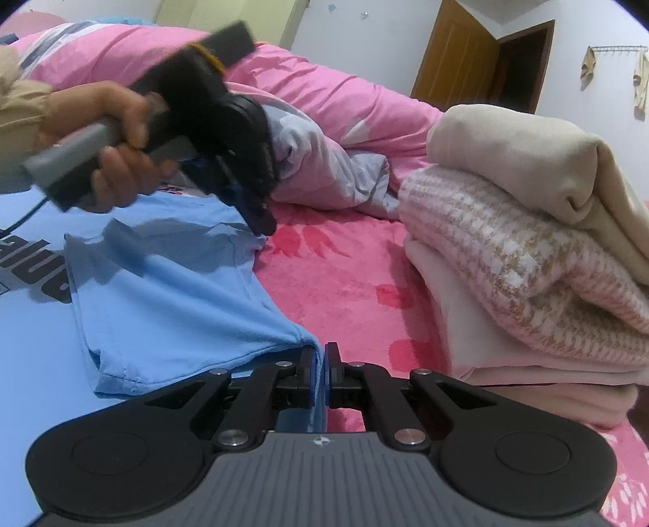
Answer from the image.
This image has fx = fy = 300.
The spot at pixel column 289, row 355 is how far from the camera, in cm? 16.0 centimeters
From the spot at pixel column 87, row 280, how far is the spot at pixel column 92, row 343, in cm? 6.0 centimeters
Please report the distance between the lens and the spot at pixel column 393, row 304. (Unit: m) 0.291 meters
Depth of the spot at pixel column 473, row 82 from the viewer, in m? 1.851 meters
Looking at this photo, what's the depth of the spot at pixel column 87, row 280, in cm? 15.8 centimeters
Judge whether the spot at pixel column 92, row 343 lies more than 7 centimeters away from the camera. Yes
